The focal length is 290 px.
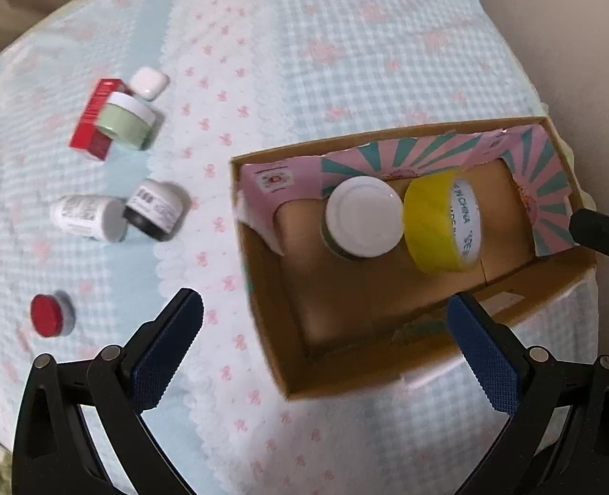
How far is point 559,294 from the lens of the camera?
161 mm

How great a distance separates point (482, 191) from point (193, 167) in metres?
0.33

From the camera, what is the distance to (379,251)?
230mm

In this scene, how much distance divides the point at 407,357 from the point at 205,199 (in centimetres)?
24.1

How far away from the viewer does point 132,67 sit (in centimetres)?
30.7

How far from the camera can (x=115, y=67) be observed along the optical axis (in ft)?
1.01

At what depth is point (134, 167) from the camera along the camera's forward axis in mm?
293

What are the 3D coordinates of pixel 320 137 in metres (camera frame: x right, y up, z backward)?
(0.017, 0.118, -0.295)

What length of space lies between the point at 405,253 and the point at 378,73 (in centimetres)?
22.2

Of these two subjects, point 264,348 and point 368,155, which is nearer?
point 264,348

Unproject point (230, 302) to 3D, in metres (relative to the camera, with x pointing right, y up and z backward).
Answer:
(-0.074, -0.056, -0.279)

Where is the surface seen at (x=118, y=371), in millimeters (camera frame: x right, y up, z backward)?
(-52, -36, -64)

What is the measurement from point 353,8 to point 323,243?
0.35 m

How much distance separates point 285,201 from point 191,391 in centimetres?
22.4

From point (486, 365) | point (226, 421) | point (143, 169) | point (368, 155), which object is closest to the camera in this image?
point (486, 365)

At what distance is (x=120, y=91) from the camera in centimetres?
27.8

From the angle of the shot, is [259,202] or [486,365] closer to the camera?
[486,365]

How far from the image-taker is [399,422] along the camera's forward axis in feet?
0.83

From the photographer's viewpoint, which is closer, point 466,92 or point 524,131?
point 524,131

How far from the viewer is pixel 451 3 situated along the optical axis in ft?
1.03

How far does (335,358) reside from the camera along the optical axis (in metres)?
0.24

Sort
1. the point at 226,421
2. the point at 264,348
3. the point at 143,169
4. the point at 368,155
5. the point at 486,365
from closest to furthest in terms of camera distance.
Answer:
the point at 486,365 → the point at 264,348 → the point at 368,155 → the point at 226,421 → the point at 143,169

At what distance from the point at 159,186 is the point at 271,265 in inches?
5.29
